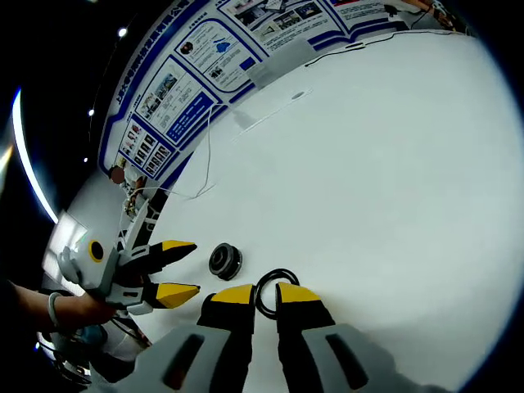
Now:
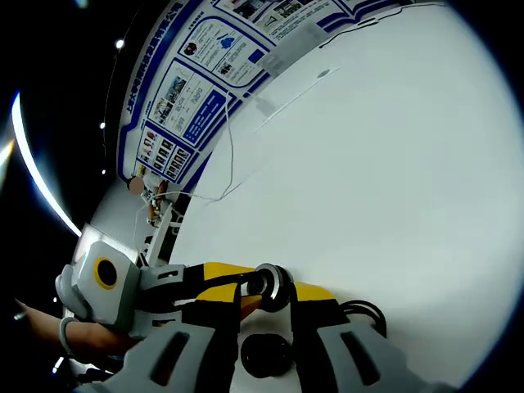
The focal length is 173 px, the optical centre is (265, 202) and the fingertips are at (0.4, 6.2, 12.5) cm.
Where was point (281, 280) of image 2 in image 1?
[232, 254]
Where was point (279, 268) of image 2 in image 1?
[233, 247]
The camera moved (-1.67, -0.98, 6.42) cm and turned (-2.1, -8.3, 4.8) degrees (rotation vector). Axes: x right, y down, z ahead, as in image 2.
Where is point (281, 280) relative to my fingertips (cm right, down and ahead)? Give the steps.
Same point in image 1: (232, 254)
Lens distortion: too large to triangulate
Depth ~ 12.8 cm
Right of the camera ~ 1.3 cm
Down from the camera ~ 6.2 cm
From the fingertips = (right, down, depth) - fingertips = (1.3, 6.2, 12.8) - (0.4, 6.2, 12.5) = (0.9, 0.0, 0.3) cm
Would the fingertips close on that exact spot? yes
